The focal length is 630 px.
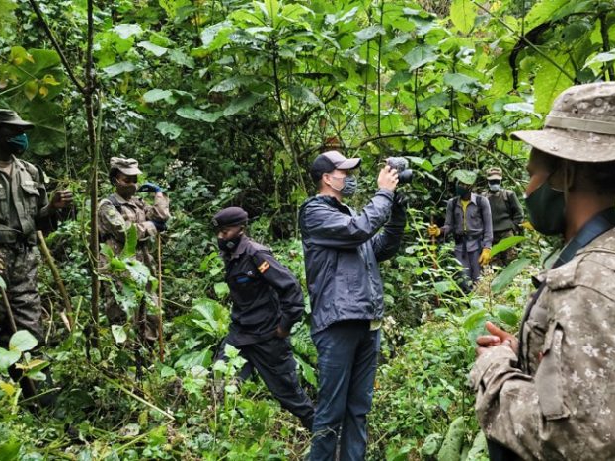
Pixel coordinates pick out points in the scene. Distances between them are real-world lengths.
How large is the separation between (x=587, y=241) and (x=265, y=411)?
2.47 meters

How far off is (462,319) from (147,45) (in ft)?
16.5

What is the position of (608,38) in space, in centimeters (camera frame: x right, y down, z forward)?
(123, -78, 254)

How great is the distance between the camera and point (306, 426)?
15.6 feet

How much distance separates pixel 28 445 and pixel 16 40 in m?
5.76

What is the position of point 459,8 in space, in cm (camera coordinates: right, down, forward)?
(82, -119, 336)

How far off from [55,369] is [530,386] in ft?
12.7

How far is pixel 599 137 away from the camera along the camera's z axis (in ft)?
5.10

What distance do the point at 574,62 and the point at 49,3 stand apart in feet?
21.2

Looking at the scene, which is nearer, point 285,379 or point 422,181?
point 285,379

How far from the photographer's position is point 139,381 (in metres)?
4.84

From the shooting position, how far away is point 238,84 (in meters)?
6.04

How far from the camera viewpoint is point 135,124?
7.97 metres

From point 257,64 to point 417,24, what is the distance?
67.0 inches

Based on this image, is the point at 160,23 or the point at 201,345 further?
the point at 160,23

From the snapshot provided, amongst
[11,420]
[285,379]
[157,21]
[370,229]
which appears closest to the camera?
[11,420]

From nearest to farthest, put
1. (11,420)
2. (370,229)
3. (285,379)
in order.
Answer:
(11,420), (370,229), (285,379)

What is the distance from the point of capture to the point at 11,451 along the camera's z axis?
226cm

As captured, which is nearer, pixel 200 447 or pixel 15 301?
pixel 200 447

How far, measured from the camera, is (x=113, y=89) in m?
7.91

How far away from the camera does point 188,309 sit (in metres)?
6.80

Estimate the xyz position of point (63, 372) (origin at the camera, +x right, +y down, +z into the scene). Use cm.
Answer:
(-175, 102, 452)

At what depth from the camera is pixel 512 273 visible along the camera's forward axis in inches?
87.2
